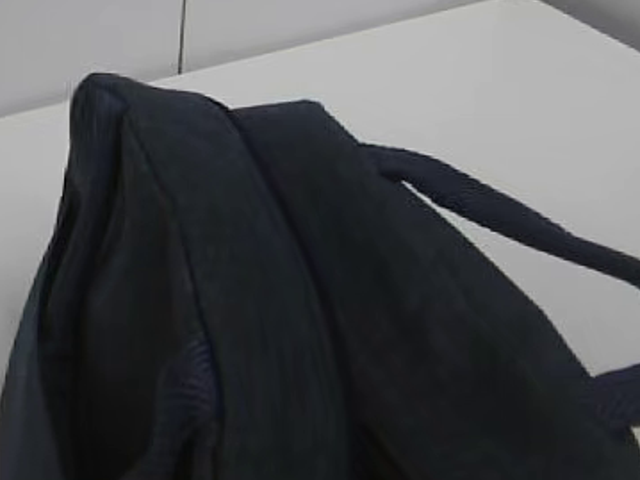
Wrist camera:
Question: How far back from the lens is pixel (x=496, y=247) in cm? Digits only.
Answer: 54.9

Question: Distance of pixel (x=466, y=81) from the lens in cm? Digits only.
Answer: 69.9

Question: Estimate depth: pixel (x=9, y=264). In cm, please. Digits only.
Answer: 48.6

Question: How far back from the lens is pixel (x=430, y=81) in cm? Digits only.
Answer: 69.2

